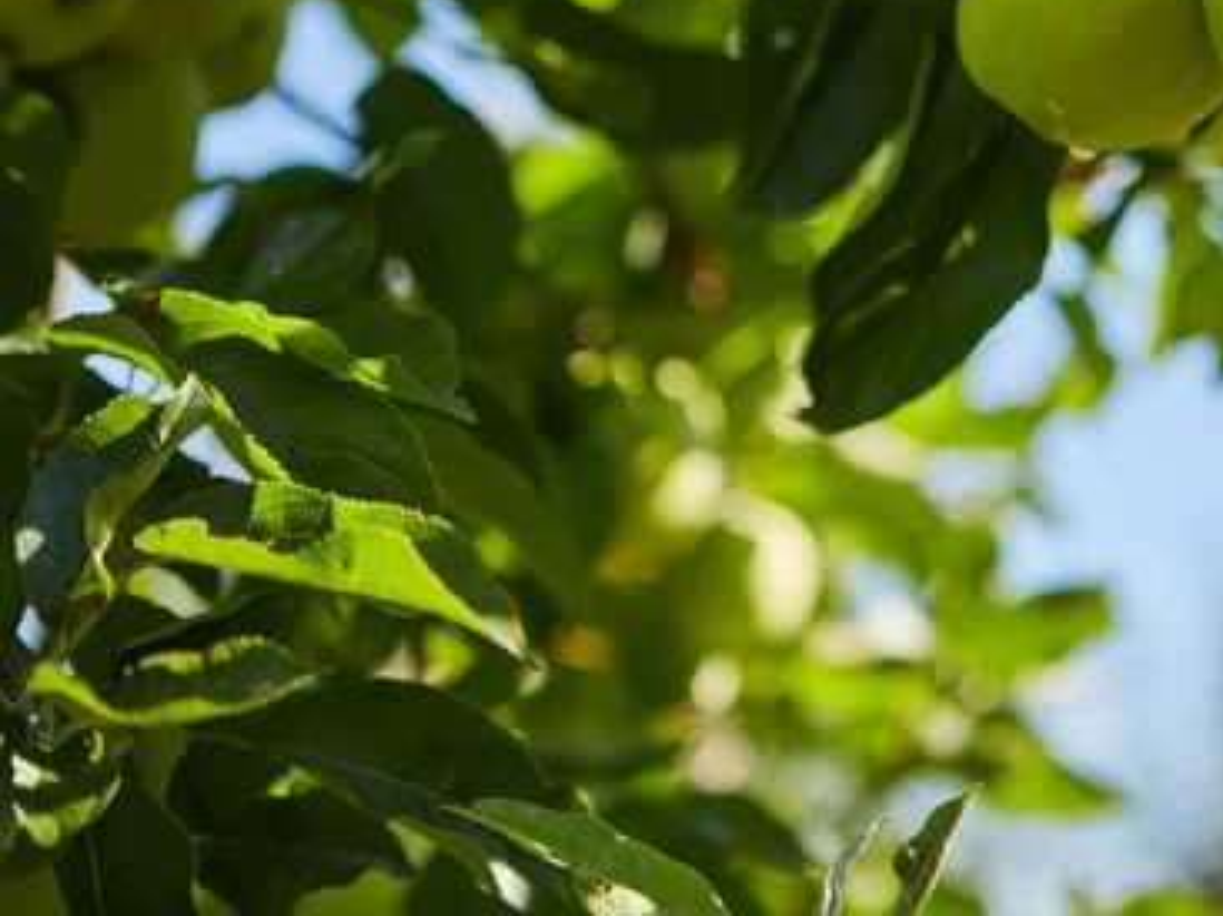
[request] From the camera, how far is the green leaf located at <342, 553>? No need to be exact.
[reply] roughly 73 centimetres
